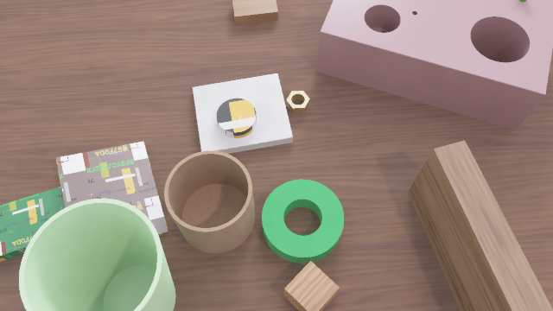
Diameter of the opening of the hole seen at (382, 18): 3.3 centimeters
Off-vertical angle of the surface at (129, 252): 7°
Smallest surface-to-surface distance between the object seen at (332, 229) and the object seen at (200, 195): 0.7 centimeters
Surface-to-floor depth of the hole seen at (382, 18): 3.1 centimeters
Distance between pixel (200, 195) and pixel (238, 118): 7.7 centimeters
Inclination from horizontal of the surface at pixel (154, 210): 13°
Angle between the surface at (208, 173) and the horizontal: 89°
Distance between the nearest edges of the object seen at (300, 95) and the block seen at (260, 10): 9.8 centimeters
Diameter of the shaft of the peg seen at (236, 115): 3.6 centimeters
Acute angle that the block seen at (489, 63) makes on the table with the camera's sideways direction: 20°
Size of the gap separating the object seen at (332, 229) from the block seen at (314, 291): 0.6 centimeters
